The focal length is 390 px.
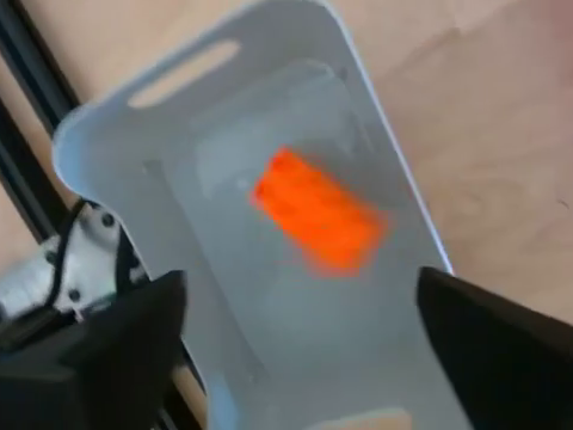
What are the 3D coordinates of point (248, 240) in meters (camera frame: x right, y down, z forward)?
(-0.025, 0.017, 0.247)

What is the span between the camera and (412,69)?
8.21 inches

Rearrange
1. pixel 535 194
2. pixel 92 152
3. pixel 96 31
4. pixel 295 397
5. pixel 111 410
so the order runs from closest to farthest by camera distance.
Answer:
1. pixel 111 410
2. pixel 92 152
3. pixel 535 194
4. pixel 96 31
5. pixel 295 397

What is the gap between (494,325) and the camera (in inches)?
2.94

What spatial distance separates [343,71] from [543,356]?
17.9cm

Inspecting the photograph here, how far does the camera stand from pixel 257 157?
23.4 centimetres

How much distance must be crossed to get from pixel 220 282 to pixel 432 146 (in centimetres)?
15.5

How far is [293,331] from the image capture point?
257mm

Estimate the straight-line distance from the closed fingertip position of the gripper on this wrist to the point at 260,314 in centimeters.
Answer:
15.7

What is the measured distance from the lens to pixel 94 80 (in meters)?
0.243

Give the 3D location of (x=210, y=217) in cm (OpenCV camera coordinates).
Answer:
(-5.0, 0.2, 24.9)

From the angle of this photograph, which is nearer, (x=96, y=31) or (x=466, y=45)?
(x=466, y=45)

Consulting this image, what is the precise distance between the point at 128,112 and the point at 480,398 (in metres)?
0.176

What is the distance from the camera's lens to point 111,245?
0.766ft

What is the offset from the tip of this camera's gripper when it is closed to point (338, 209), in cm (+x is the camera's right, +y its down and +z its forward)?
(2.2, -2.3, 9.0)

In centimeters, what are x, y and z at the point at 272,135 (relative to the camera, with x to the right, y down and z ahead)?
(-0.9, -4.7, 23.0)

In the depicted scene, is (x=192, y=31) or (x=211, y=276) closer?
(x=192, y=31)

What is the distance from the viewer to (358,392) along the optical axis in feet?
0.852

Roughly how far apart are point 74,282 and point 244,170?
132 mm

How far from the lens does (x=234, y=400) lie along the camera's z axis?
0.759 feet

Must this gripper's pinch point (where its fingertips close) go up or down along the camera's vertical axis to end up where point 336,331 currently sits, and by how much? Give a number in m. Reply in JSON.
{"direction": "down", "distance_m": 0.056}

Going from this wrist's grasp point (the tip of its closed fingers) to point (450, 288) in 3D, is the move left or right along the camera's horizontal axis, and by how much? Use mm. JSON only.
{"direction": "right", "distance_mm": 33}

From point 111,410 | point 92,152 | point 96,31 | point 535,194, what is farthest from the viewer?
point 96,31

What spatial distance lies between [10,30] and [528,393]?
1.001 feet

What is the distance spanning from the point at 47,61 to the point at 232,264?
175mm

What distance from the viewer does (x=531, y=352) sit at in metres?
0.066

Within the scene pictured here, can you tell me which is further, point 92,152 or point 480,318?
point 92,152
